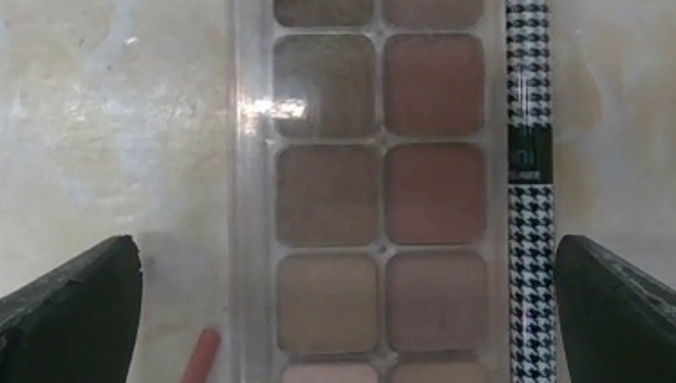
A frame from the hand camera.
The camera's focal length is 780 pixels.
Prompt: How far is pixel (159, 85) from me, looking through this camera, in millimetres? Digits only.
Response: 155

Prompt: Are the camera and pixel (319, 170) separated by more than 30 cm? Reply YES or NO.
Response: NO

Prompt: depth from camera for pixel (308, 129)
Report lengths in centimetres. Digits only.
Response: 15.4

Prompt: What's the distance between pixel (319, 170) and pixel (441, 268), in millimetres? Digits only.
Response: 31

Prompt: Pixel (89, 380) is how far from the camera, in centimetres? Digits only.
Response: 12.3

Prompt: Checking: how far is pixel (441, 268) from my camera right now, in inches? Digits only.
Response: 6.1

